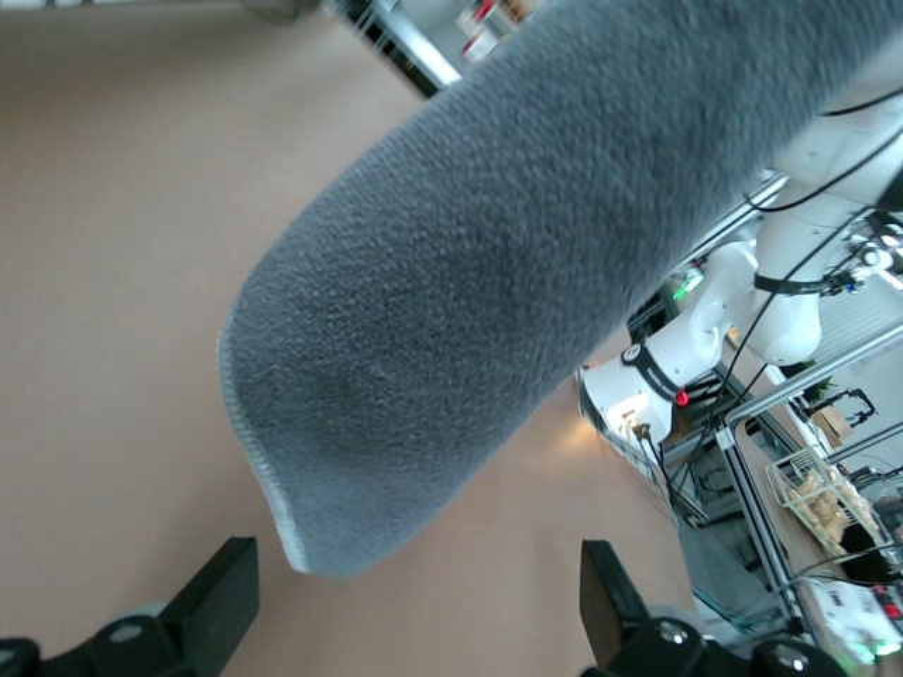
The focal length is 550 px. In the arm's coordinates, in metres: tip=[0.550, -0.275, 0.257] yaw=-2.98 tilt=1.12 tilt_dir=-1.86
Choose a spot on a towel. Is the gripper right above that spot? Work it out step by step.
Towel: pixel (480, 282)
Where the gripper would land: below the picture
Error right in the picture ≈ -0.033 m
Error up in the picture ≈ 0.042 m
Picture right, in the arm's axes = (cos(yaw), sin(yaw)) = (cos(-2.98), sin(-2.98)) = (-0.987, -0.161)
Picture up, in the arm's axes = (-sin(yaw), cos(yaw)) = (0.161, -0.987)
Move = error right × picture right + error up × picture up = -0.033 × (-0.987, -0.161) + 0.042 × (0.161, -0.987) = (0.039, -0.036) m
Goal = tip + move = (0.550, -0.275) + (0.039, -0.036) = (0.589, -0.311) m
Distance to move = √(0.039² + (-0.036)²) = 0.053 m
Lined up (within 0.02 m)? 0.053 ≥ 0.02, so no
